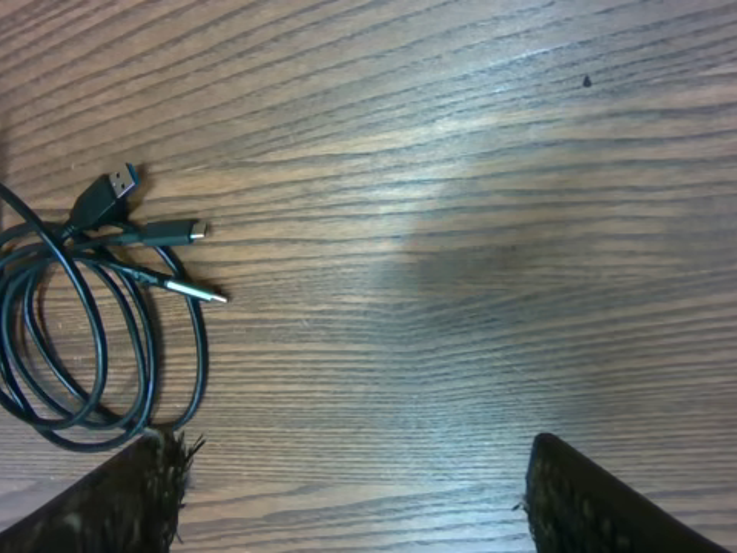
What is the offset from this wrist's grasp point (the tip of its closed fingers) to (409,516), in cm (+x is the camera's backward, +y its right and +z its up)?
(-14.9, 2.1, -8.3)

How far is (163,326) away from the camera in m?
0.25

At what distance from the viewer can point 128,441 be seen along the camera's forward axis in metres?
0.28

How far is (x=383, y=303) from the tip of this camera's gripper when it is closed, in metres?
0.13

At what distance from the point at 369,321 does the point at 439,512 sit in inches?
3.93

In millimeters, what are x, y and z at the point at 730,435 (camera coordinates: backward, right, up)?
(-199, 145, -64)

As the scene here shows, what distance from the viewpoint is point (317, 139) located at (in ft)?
0.69

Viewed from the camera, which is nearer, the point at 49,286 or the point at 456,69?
the point at 456,69

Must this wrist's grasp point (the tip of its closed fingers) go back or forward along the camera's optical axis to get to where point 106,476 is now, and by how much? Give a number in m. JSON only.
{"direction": "back", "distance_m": 0.023}

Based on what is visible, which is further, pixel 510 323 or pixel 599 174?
pixel 510 323

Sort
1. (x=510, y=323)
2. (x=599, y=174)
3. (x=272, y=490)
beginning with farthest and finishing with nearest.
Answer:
(x=272, y=490)
(x=510, y=323)
(x=599, y=174)

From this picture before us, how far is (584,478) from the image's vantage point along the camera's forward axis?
74mm

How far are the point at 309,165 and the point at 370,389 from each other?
0.347 feet

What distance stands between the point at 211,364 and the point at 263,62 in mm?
146

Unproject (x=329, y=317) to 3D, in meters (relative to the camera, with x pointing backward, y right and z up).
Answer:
(-0.230, -0.018, -0.019)

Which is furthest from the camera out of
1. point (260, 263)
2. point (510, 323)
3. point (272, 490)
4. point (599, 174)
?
point (272, 490)

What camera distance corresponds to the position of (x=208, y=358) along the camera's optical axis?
0.25 meters

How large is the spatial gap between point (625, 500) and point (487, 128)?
0.510ft

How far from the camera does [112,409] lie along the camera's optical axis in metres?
0.27

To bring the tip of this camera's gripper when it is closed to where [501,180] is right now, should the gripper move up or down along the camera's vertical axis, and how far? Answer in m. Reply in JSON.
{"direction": "up", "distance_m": 0.072}

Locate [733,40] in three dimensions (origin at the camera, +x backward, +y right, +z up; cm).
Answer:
(-16.9, 12.5, 8.1)

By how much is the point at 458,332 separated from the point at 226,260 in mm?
112

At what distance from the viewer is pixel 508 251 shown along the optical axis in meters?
0.20

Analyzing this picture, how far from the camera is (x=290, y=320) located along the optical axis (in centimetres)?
23.4

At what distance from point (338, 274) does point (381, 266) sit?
0.066ft

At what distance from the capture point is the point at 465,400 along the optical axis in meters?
0.22

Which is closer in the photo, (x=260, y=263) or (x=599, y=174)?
(x=599, y=174)
